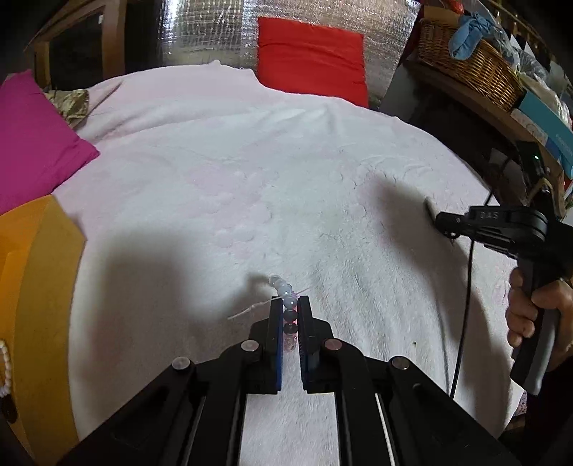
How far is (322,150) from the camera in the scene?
0.289m

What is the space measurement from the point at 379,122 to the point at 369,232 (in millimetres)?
417

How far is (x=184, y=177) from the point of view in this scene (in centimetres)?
21.3

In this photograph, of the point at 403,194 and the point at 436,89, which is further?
the point at 436,89

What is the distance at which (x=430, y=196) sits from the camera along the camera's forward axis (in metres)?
0.278

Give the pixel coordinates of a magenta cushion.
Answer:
(32,140)

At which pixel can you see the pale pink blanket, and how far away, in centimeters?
(233, 172), 22.8 centimeters

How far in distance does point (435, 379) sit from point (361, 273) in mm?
119

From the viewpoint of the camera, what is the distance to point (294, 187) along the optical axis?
0.229m

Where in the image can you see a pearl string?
[4, 369]

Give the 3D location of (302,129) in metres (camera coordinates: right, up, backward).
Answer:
(0.027, 0.192, -0.324)

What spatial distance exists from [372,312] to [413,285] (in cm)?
5.7

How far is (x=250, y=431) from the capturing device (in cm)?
9.7

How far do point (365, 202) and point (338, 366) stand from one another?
204 millimetres

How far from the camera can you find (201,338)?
12.8 centimetres

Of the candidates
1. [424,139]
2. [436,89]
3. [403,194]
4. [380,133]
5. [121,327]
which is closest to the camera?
[121,327]

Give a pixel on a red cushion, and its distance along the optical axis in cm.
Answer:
[312, 57], 52.2 cm

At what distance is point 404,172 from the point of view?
0.298m

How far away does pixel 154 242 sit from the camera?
16.3 cm

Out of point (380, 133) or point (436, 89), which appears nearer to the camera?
point (380, 133)

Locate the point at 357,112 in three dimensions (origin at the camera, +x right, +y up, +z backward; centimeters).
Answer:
(18.6, 34.6, -47.0)

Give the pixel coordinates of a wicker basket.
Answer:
[469, 65]

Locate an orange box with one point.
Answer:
(39, 272)
